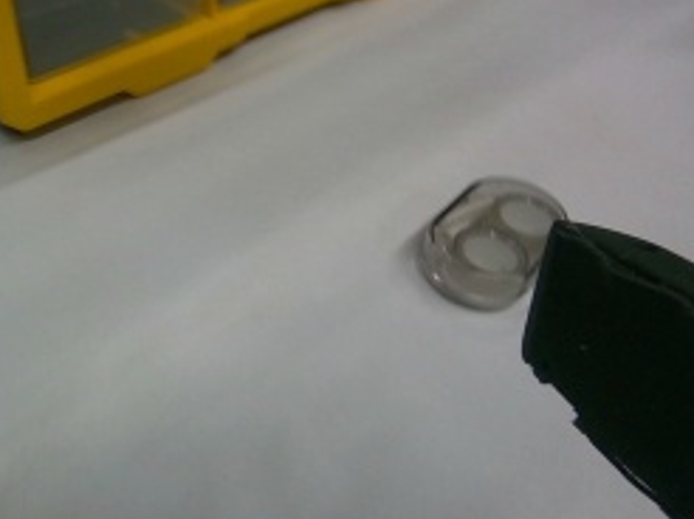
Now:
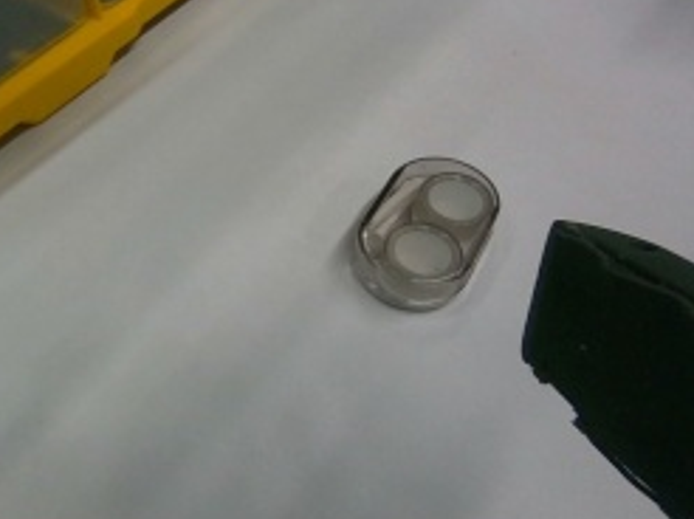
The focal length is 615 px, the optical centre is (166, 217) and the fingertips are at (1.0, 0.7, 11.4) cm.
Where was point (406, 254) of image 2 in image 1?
[474, 255]
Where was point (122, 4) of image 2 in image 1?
[234, 10]
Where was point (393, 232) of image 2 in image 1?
[463, 234]
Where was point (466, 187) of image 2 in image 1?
[538, 209]
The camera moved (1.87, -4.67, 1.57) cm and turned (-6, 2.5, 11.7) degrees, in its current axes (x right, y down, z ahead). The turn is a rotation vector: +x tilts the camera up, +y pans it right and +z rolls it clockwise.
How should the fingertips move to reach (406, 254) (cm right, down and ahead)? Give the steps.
In image 1: (474, 255)
Lens distortion: small
Corrected for the turn = (474, 255) rotated by (6, -2.5, -11.7) degrees = (437, 131)
Shift in y = 131 − 254 = -123 px
Pixels from centre = 131 − 217 = -86 px
Depth = (focal length × move down − pixels from centre × move ahead) ÷ shift = (615 × (-4.67) − (-86) × 1.57) ÷ (-123) = (-2872.05 − (-135.02)) ÷ (-123) = -2737.03 ÷ (-123) = 22.3 cm
Right of the camera = (x − centre x) × depth ÷ focal length = (406 − 166) × 22.3 ÷ 615 = 8.7 cm
Down from the camera = (y − centre y) × depth ÷ focal length = (254 − 217) × 22.3 ÷ 615 = 1.3 cm
From the fingertips = (right, down, depth) − fingertips = (8.7, 1.3, 22.3) − (1.0, 0.7, 11.4) = (7.7, 0.6, 10.9) cm
Is that point where the fingertips would close? no
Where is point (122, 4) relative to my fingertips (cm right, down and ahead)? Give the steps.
In image 1: (234, 10)
Lens distortion: small
Corrected for the turn = (234, 10) rotated by (6, -2.5, -11.7) degrees = (158, -71)
Shift in y = -71 − 4 = -75 px
Pixels from centre = -71 − 217 = -288 px
Depth = (focal length × move down − pixels from centre × move ahead) ÷ shift = (615 × (-4.67) − (-288) × 1.57) ÷ (-75) = (-2872.05 − (-452.16)) ÷ (-75) = -2419.89 ÷ (-75) = 32.3 cm
Right of the camera = (x − centre x) × depth ÷ focal length = (122 − 166) × 32.3 ÷ 615 = -2.3 cm
Down from the camera = (y − centre y) × depth ÷ focal length = (4 − 217) × 32.3 ÷ 615 = -11.2 cm
From the fingertips = (right, down, depth) − fingertips = (-2.3, -11.2, 32.3) − (1.0, 0.7, 11.4) = (-3.3, -11.9, 20.9) cm
Is that point where the fingertips would close? no
